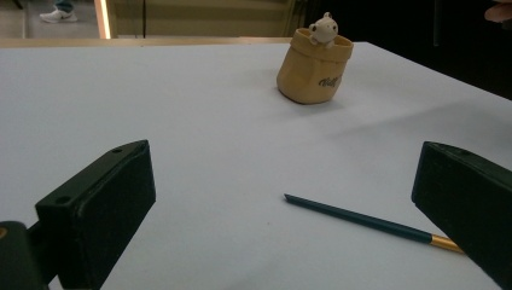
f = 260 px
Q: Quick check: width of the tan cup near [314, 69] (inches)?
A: 3
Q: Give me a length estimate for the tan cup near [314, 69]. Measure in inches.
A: 4
